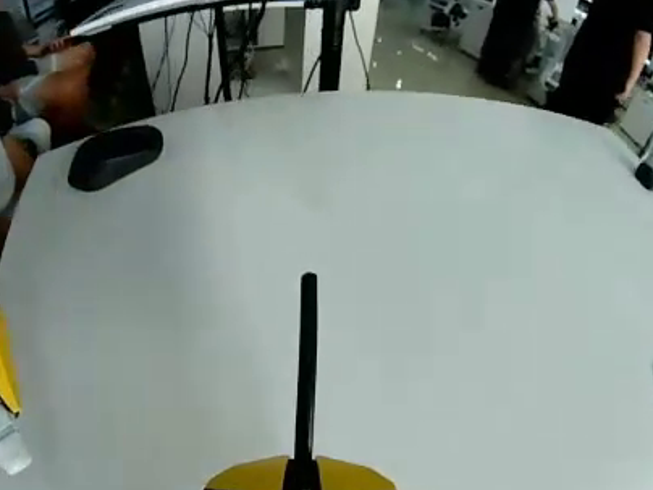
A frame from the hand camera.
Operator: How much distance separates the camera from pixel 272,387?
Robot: 175 mm
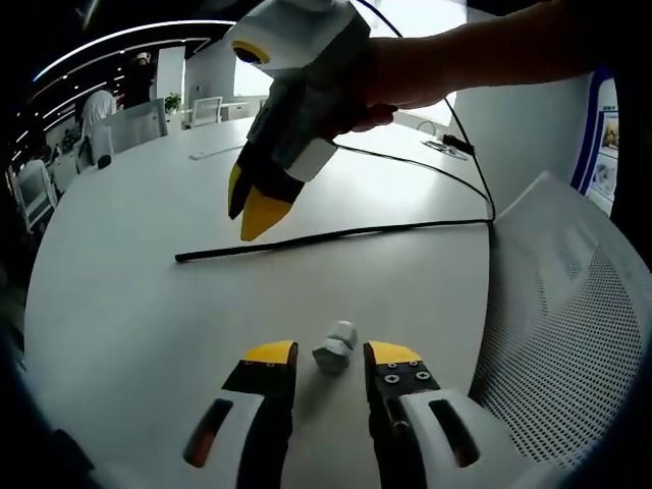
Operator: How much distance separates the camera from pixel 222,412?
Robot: 46 mm
